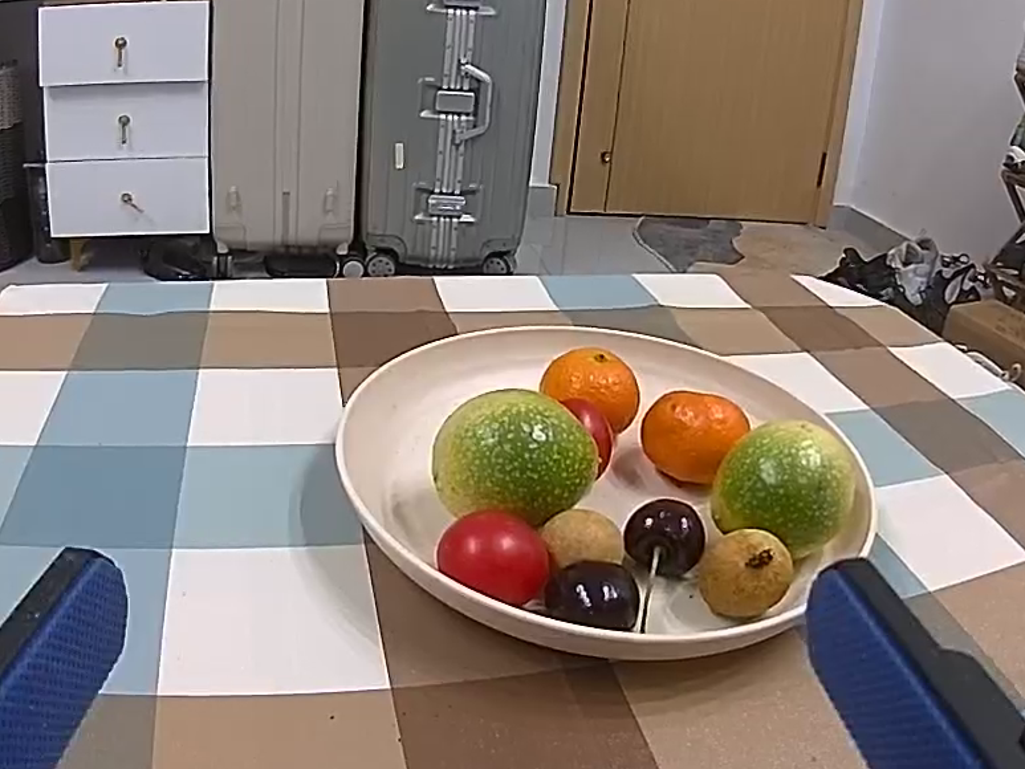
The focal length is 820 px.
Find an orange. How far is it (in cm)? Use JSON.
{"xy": [687, 431], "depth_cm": 28.9}
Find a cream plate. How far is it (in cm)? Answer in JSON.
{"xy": [393, 419], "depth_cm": 31.4}
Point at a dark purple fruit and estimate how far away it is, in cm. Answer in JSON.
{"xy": [592, 593], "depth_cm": 21.7}
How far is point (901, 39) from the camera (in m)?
2.073
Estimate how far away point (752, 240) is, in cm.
219.2
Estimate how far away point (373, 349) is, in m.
0.402
